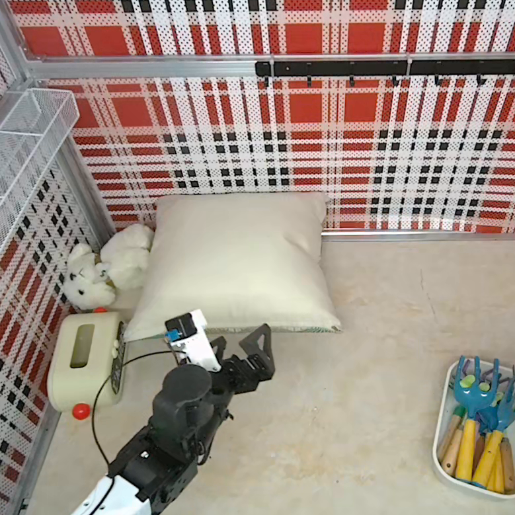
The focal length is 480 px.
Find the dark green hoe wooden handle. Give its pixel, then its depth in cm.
(510, 484), 82.8 cm
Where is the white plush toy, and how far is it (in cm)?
(94, 279), 105.0 cm
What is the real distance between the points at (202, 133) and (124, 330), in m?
0.454
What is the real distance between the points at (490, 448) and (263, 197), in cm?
75.2
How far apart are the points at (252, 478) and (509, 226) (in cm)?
88.7
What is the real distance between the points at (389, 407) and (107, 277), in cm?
66.8
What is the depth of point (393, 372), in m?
1.003
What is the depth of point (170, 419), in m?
0.554
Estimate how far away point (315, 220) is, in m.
1.141
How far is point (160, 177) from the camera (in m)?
1.154
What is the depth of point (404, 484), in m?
0.854
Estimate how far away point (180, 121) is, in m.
1.032
